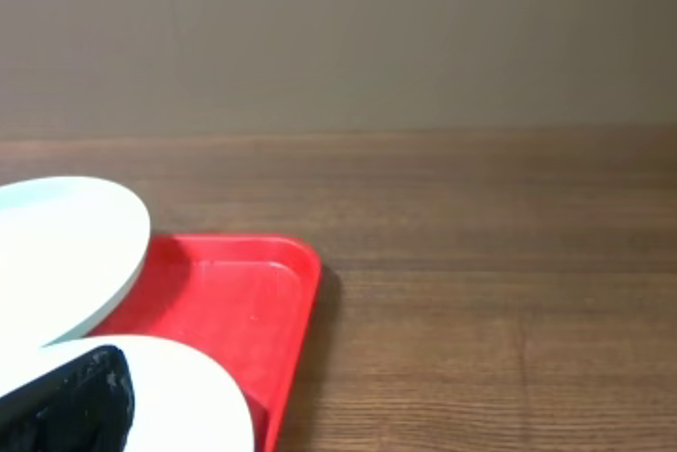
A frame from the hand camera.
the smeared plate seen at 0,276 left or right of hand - Left
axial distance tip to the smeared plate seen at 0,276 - 0.263 meters
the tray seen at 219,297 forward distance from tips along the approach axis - 0.247 meters
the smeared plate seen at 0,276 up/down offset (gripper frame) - 0.174 meters down
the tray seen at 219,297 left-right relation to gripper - Left
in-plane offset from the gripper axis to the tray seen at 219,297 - 0.135 meters left / 0.178 meters down
